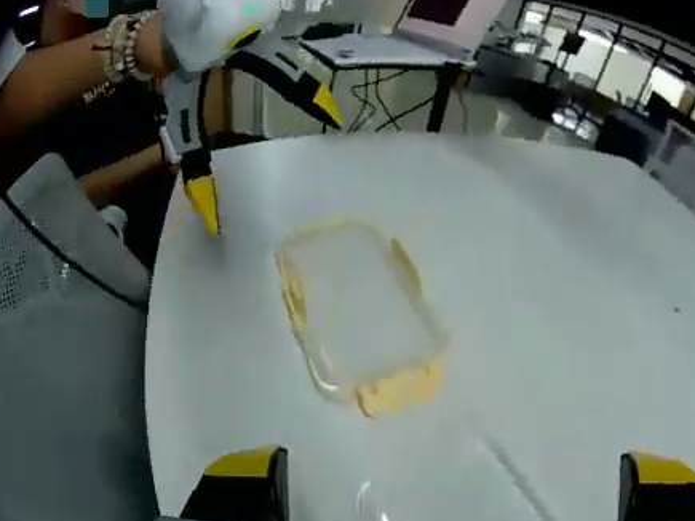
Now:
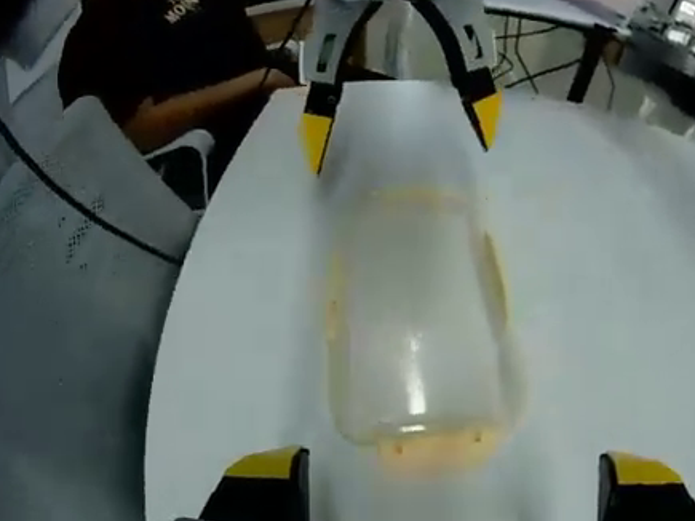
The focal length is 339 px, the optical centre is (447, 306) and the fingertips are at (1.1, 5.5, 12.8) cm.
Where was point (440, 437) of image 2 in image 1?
[401, 376]
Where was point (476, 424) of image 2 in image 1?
[424, 363]
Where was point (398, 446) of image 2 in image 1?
[374, 388]
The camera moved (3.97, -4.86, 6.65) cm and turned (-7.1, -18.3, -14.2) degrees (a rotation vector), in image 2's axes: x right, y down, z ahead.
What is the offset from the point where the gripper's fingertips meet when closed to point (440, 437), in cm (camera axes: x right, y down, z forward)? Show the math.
In image 1: (401, 376)
Lens distortion: small
Without the rotation = (401, 376) rotated by (7.1, 18.3, 14.2) degrees = (499, 333)
Disparity in y = 333 - 437 = -104 px
Pixels from centre = 333 - 306 = 27 px
Depth = (focal length * move down - pixels from centre * move ahead) / disparity = (339 * (-4.86) - 27 * 6.65) / (-104) = (-1647.54 - 179.55) / (-104) = -1827.09 / (-104) = 17.6 cm
Right of the camera ≈ -0.4 cm
Down from the camera ≈ 7.2 cm
Offset = (right, down, depth) - fingertips = (-0.4, 7.2, 17.6) - (1.1, 5.5, 12.8) = (-1.5, 1.7, 4.8) cm
Between the fingers? no
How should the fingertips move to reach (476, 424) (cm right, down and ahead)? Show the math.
In image 1: (424, 363)
Lens distortion: small
Without the rotation = (424, 363) rotated by (7.1, 18.3, 14.2) degrees = (524, 328)
Disparity in y = 328 - 424 = -96 px
Pixels from centre = 328 - 306 = 22 px
Depth = (focal length * move down - pixels from centre * move ahead) / disparity = (339 * (-4.86) - 22 * 6.65) / (-96) = (-1647.54 - 146.3) / (-96) = -1793.84 / (-96) = 18.7 cm
Right of the camera ≈ 1.7 cm
Down from the camera ≈ 6.8 cm
Offset = (right, down, depth) - fingertips = (1.7, 6.8, 18.7) - (1.1, 5.5, 12.8) = (0.6, 1.3, 5.9) cm
Between the fingers? no
